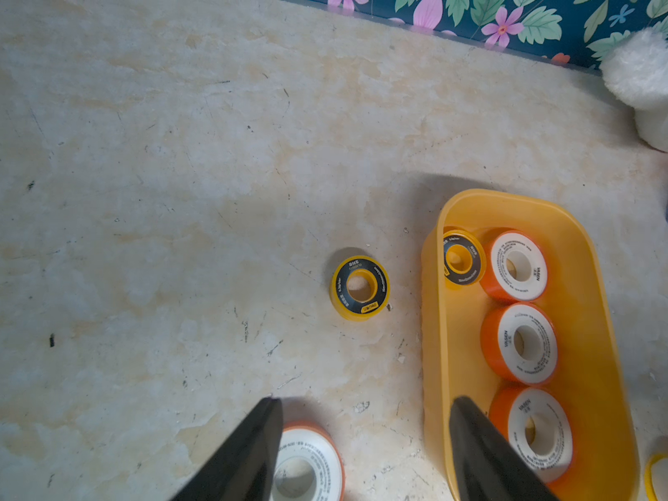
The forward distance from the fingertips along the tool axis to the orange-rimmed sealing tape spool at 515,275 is 19.3cm.
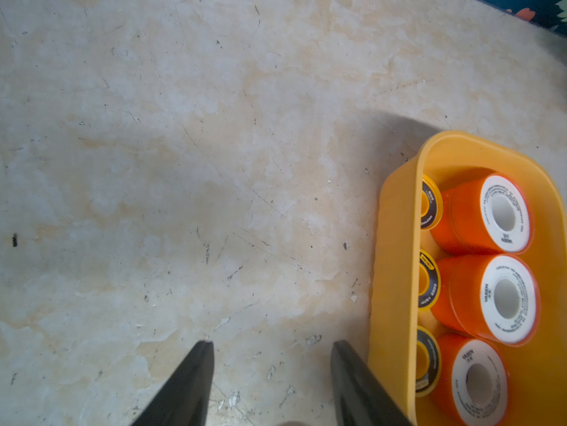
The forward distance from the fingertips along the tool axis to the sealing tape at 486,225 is 12.1cm.
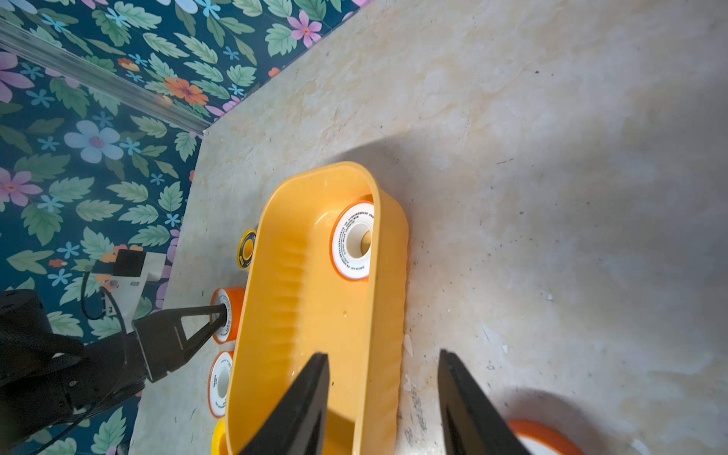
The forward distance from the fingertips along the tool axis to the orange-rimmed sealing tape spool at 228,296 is 19.3cm.
